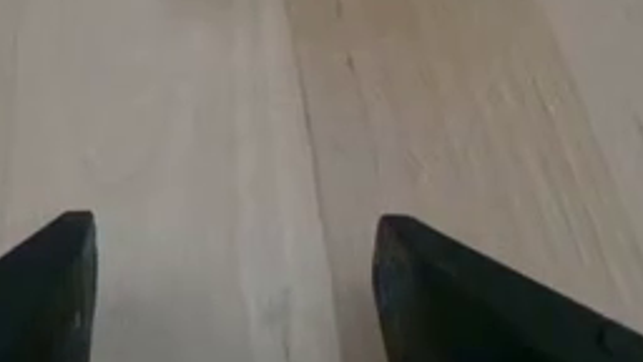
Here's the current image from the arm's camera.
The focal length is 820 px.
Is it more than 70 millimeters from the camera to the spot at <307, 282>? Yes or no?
Yes.
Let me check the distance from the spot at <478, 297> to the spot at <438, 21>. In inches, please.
3.0 inches.
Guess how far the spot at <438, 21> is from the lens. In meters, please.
0.150 meters.
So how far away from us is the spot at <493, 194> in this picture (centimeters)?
13.3 centimeters.
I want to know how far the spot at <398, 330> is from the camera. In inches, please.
4.1 inches.
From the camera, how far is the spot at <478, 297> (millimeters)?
85 millimeters.
